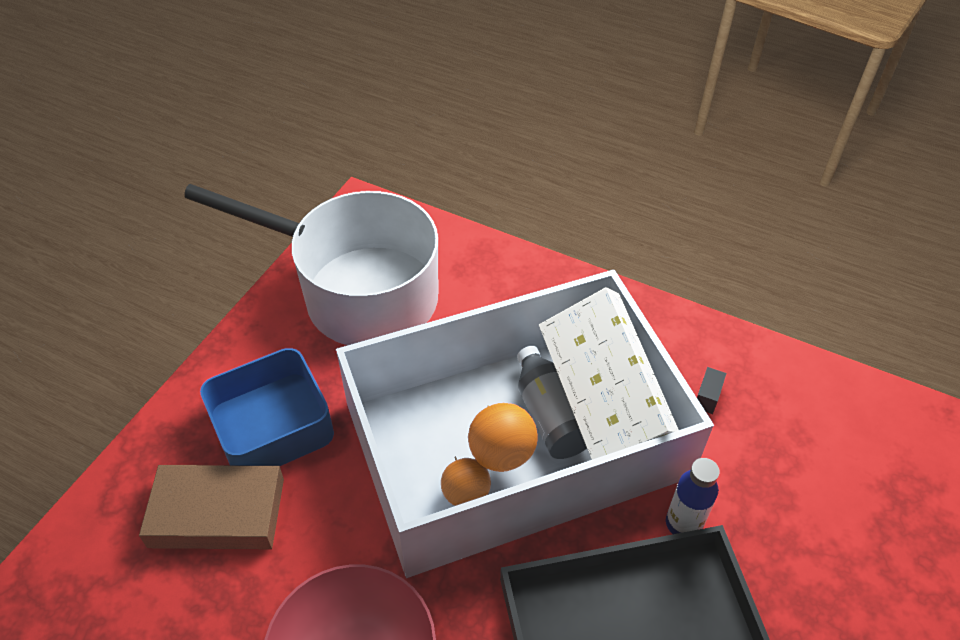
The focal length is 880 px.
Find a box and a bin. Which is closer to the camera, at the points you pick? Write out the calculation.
Box: at (213, 507), depth ≈ 104.1 cm
Bin: at (268, 410), depth ≈ 116.6 cm
Depths: 104.1 < 116.6
Closer: box
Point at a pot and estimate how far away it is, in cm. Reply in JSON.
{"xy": [356, 260], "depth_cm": 133.7}
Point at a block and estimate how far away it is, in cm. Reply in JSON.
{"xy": [711, 389], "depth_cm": 115.7}
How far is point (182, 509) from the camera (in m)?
1.039
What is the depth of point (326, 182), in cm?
241.5
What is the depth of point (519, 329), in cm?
118.1
